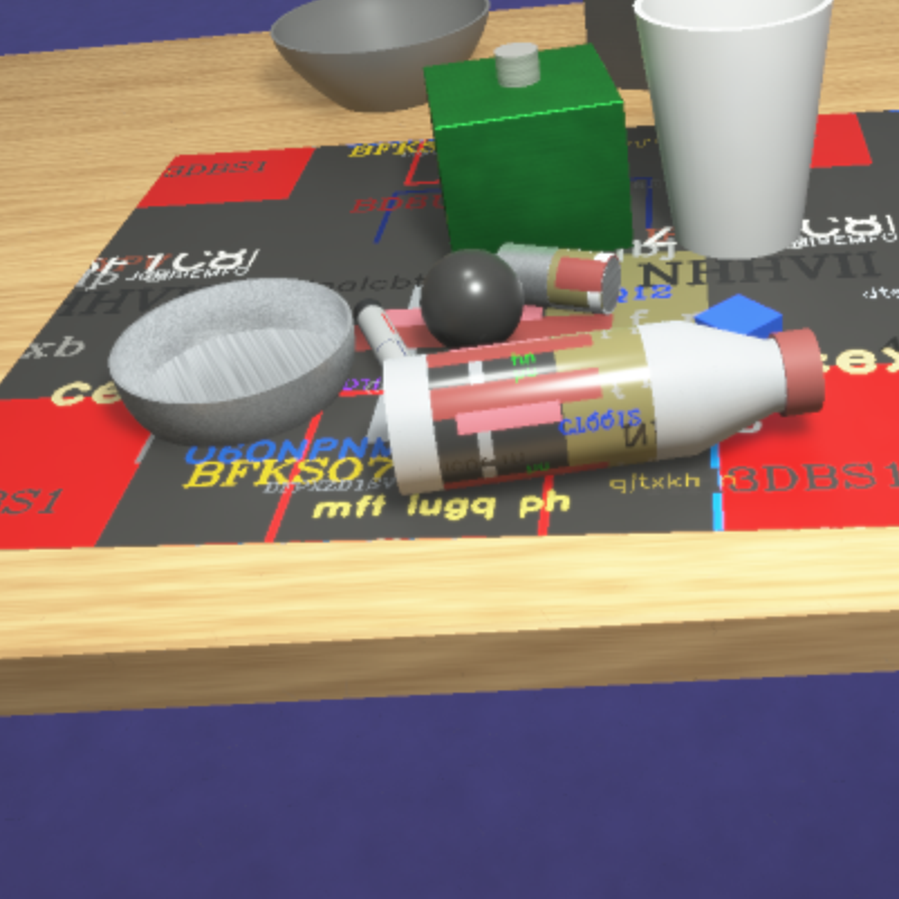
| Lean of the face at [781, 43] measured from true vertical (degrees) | 7 |
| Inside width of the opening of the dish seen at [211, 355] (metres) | 0.094 |
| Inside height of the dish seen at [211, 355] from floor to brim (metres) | 0.022 |
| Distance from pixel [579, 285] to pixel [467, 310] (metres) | 0.056 |
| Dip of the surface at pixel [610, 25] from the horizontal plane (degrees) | 90 |
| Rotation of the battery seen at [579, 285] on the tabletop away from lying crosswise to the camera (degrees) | 26 |
